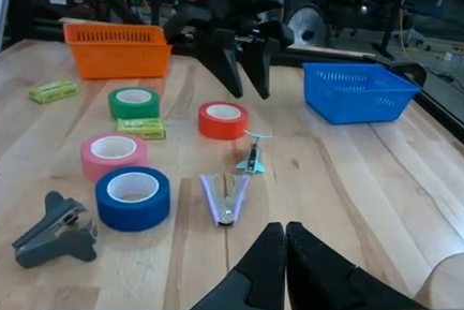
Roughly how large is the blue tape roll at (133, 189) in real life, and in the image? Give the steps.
Real size ≈ 5.6 cm
Edge pixels: (96, 198), (169, 198)
Size in the image = 169 - 96 = 73 px
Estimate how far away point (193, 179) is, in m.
0.355
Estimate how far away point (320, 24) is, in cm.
330.8
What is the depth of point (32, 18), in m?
0.624
